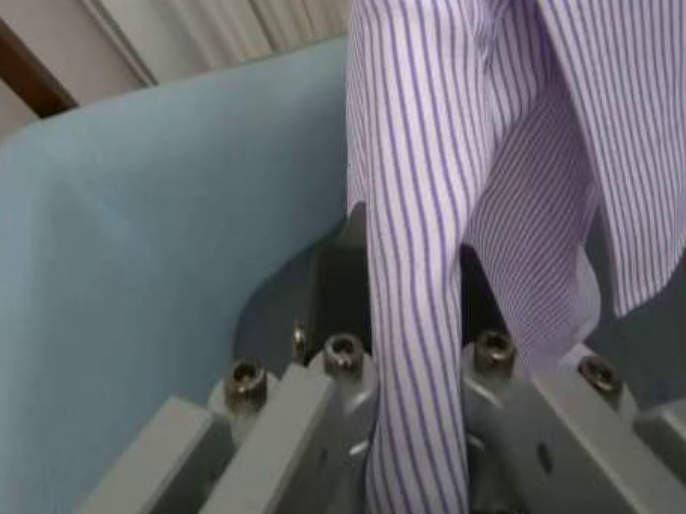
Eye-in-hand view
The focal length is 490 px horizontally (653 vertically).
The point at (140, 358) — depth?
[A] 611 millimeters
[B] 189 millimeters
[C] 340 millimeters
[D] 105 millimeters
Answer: A
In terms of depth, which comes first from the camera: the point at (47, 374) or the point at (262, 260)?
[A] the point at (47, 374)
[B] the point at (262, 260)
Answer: A
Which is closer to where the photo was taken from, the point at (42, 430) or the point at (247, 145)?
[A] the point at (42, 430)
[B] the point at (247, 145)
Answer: A
